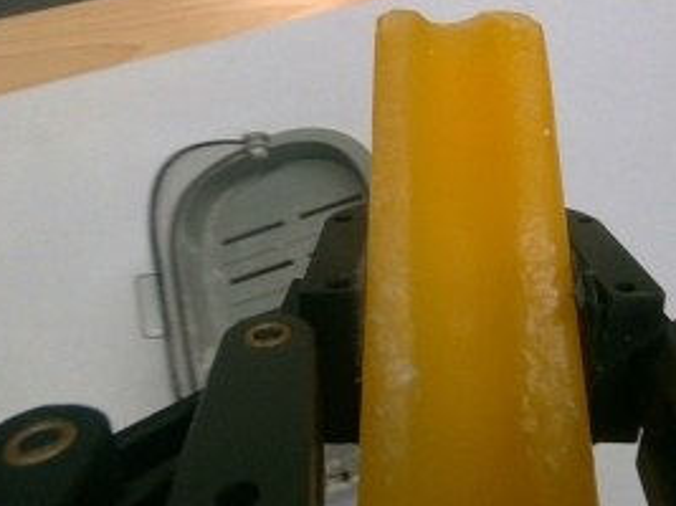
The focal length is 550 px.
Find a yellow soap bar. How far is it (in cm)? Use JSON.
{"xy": [477, 469], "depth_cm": 7.3}
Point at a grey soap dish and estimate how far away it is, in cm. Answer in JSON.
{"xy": [249, 193], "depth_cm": 21.1}
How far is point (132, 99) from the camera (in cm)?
25.3
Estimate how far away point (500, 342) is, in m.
0.08
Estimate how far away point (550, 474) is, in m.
0.07
